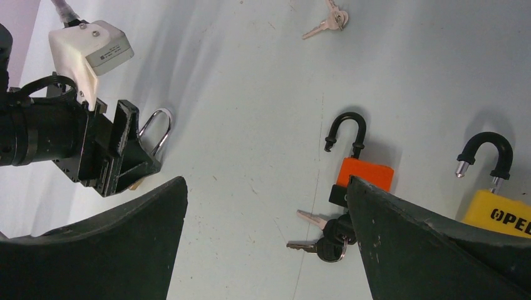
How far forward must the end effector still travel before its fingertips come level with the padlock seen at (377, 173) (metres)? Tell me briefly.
Looks like 0.042 meters.

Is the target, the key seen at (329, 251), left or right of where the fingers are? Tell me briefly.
Right for the key seen at (329, 251).

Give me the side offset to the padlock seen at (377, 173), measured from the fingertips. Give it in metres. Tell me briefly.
That's 0.089 meters to the right.

